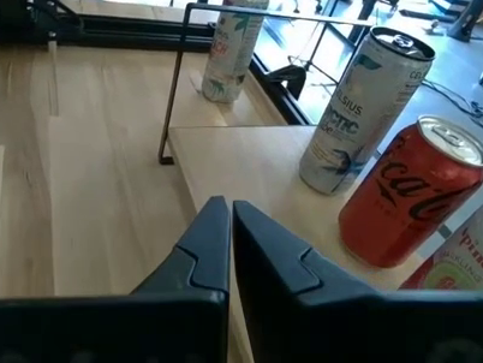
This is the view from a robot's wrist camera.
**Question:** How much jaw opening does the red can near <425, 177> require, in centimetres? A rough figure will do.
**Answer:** Best guess: 6 cm.

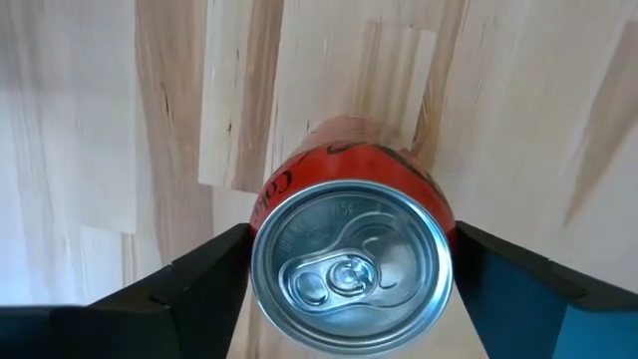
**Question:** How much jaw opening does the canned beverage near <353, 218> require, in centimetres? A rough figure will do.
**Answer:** Best guess: 6 cm.

